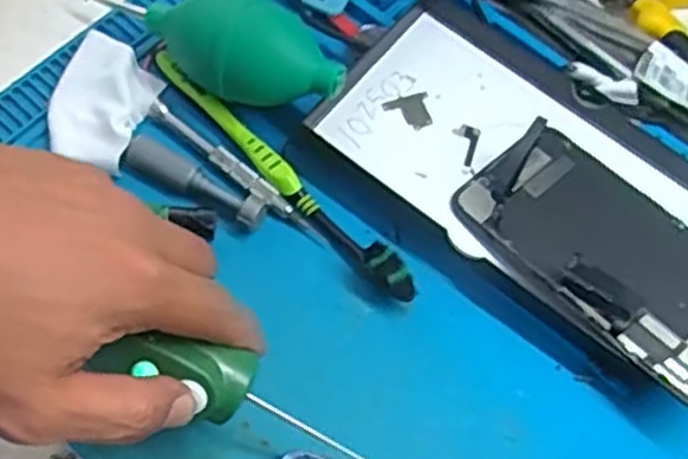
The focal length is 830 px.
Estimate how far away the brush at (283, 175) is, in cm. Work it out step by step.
Edge pixels: (154, 53), (413, 295)
Actual span across the view ~ 17.5 cm
Span in the image = sqrt((413 - 154)**2 + (295 - 53)**2) = 354 px
Distance = focal length * actual span / span in the image = 830 * 17.5 / 354 = 41.0 cm
